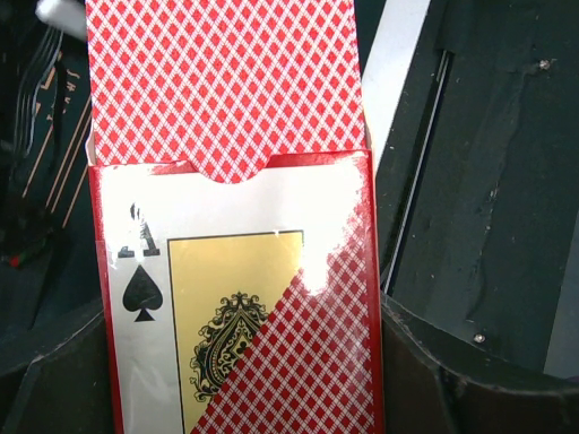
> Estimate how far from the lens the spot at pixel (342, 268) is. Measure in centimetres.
10.2 cm.
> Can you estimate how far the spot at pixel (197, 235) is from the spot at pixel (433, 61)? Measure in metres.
0.358 m.
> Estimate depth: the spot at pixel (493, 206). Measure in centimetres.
37.4 cm.
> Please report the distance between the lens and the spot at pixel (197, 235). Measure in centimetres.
9.9 cm.
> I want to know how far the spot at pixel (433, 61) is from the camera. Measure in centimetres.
39.6 cm.
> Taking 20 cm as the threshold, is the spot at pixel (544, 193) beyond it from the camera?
Yes.
